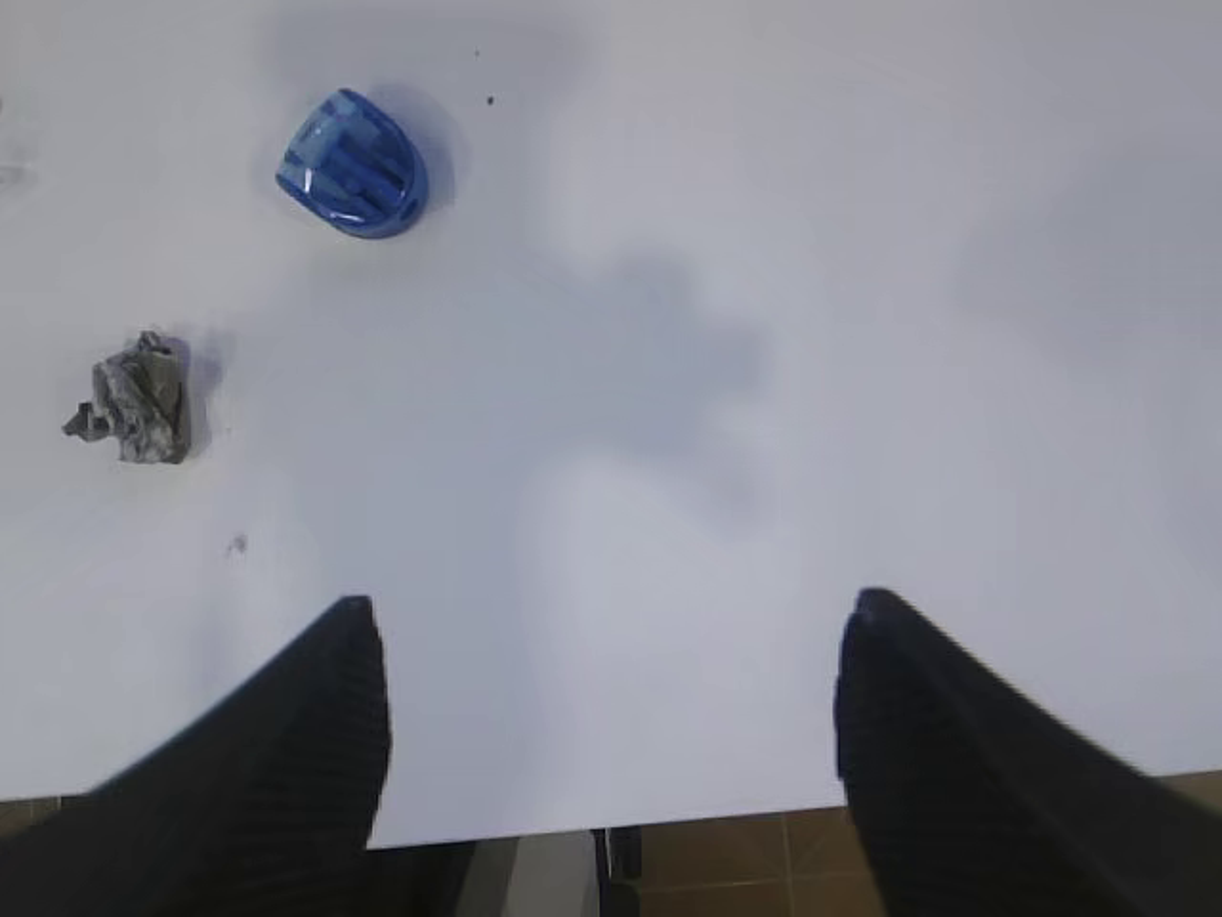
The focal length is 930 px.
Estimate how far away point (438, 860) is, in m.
0.759
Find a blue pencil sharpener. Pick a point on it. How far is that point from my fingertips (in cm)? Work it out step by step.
Where the fingertips would meet: at (606, 618), depth ≈ 12.1 cm
Blue pencil sharpener: at (354, 170), depth ≈ 27.8 cm
Forward = object depth − fingertip depth = 27.8 − 12.1 = 15.7 cm
Right of the fingertips ≈ -7.6 cm
Down from the fingertips ≈ -10.0 cm
Total distance = √(forward² + right² + down²) = √(15.7² + (-7.6)² + (-10.0)²) = 20.1 cm
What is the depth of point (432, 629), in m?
0.291
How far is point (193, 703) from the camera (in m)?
0.292
